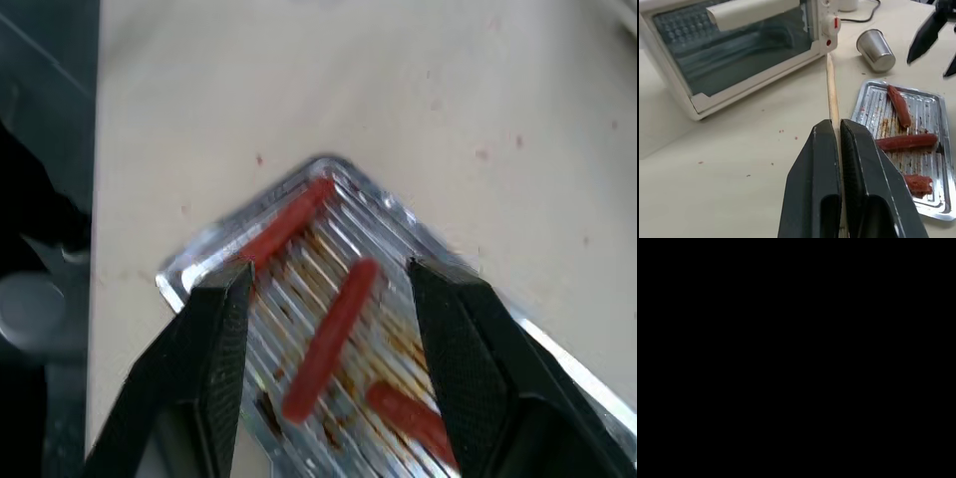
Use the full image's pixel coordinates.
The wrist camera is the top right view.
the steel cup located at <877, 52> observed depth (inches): 16.7
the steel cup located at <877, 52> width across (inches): 2.1
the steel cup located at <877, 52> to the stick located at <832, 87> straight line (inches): 12.8
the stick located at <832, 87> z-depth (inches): 5.4
